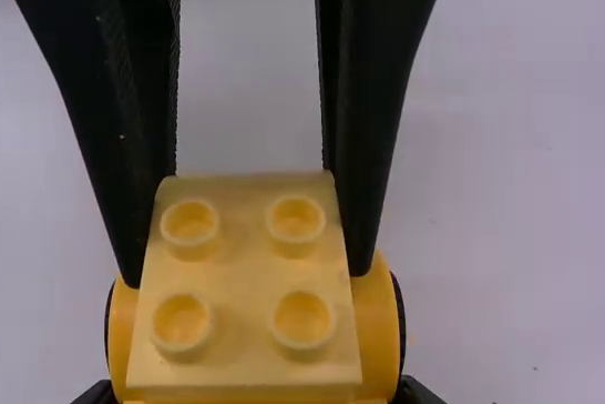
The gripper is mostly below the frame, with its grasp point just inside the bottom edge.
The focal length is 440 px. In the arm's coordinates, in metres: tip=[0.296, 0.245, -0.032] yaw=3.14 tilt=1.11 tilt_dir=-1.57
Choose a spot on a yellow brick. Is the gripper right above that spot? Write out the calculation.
Yellow brick: at (247, 349)
Where the gripper would land: (254, 403)
Offset right in the image ≈ 0.000 m
Offset up in the image ≈ -0.005 m, ignoring height (the point only appears above the landing spot because of the viewpoint)
Image right, in the arm's axes = (cos(yaw), sin(yaw)) = (cos(3.14), sin(3.14)) = (-1.000, 0.002)
Image up, in the arm's axes = (-sin(yaw), cos(yaw)) = (-0.002, -1.000)
Move = offset right · image right + offset up · image up = 0.000 · (-1.000, 0.002) + (-0.005) · (-0.002, -1.000) = (0.000, 0.005) m
New position = tip + move = (0.296, 0.245) + (0.000, 0.005) = (0.296, 0.250) m
Distance to move = √(0.000² + 0.005²) = 0.005 m
Lined up (within 0.02 m)? 0.005 < 0.02, so yes
